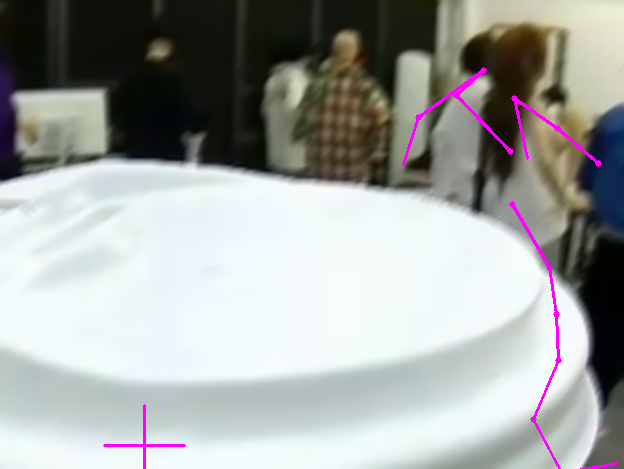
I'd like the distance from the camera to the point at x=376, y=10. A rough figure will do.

around 26ft

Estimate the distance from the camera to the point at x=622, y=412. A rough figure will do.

around 13ft

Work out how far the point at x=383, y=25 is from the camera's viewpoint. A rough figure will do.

around 27ft

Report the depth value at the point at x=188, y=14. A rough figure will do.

around 23ft

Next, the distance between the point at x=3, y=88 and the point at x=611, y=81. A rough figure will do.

around 17ft

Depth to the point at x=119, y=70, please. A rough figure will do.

around 22ft

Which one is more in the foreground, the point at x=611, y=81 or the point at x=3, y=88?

the point at x=3, y=88

